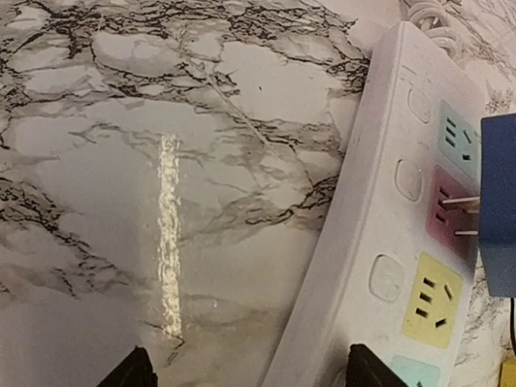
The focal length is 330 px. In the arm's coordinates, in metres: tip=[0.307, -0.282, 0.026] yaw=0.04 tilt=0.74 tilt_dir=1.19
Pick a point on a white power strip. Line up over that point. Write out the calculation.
White power strip: pixel (388, 284)
Spot straight below the gripper: (230, 350)
Gap right in the picture: about 0.050 m
Gap up in the picture: about 0.023 m
Picture right, in the arm's axes = (cos(yaw), sin(yaw)) = (cos(0.04), sin(0.04)) = (0.999, 0.040)
Picture up, in the arm's axes = (-sin(yaw), cos(yaw)) = (-0.040, 0.999)
Move = gap right * picture right + gap up * picture up = 0.050 * (0.999, 0.040) + 0.023 * (-0.040, 0.999) = (0.049, 0.025) m
Goal = tip + move = (0.307, -0.282) + (0.049, 0.025) = (0.356, -0.257) m
Distance to move = sqrt(0.049^2 + 0.025^2) = 0.055 m
Lined up before the move (within 0.02 m)? 0.055 >= 0.02, so no
